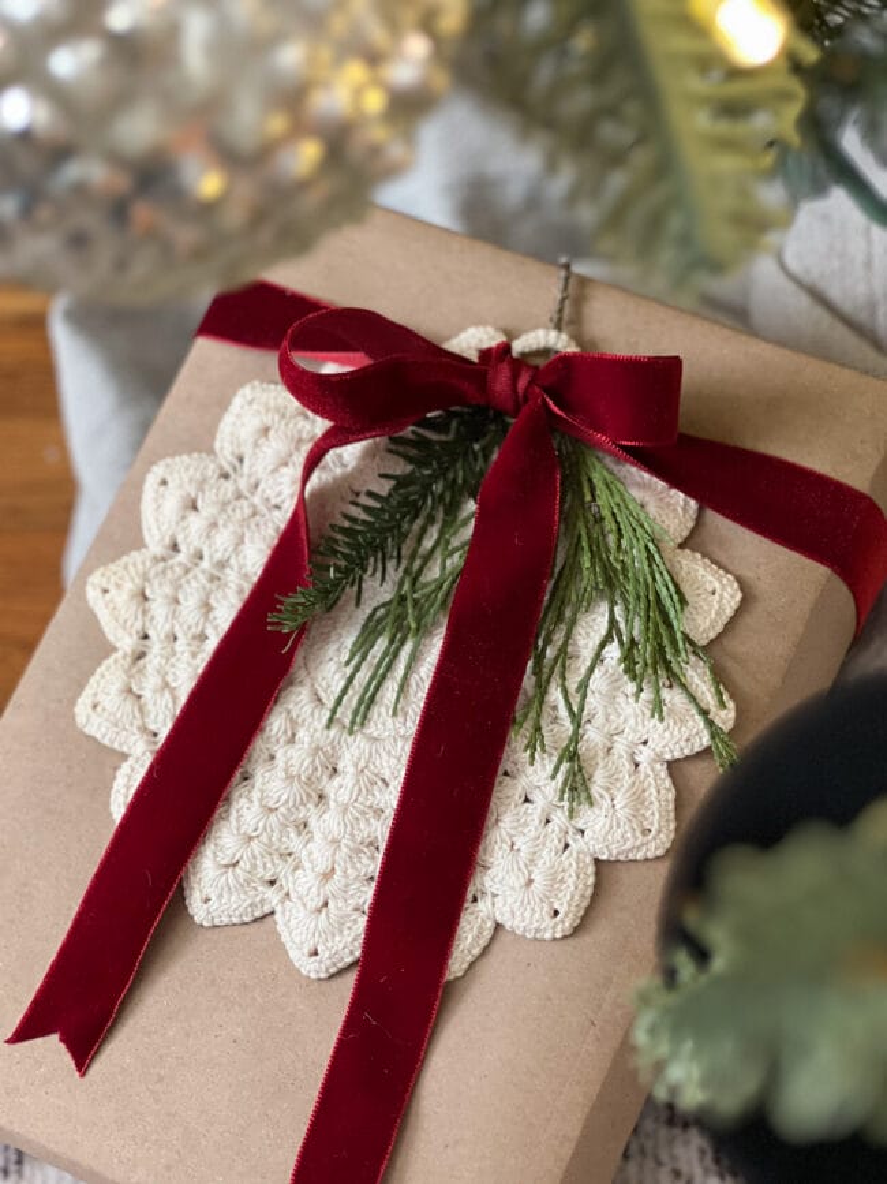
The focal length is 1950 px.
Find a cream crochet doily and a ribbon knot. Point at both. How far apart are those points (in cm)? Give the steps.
Cream crochet doily: pixel (339, 773), depth ~ 60.6 cm
Ribbon knot: pixel (506, 378), depth ~ 61.8 cm
Offset in the image plane ~ 13.5 cm
Depth offset = 61.8 - 60.6 = 1.2 cm
Total distance = sqrt(offset in the image plane**2 + depth offset**2) = sqrt(13.5**2 + 1.2**2) = 13.6 cm
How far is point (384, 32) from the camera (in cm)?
34.0
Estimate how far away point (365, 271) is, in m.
0.674
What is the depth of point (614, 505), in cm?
61.2
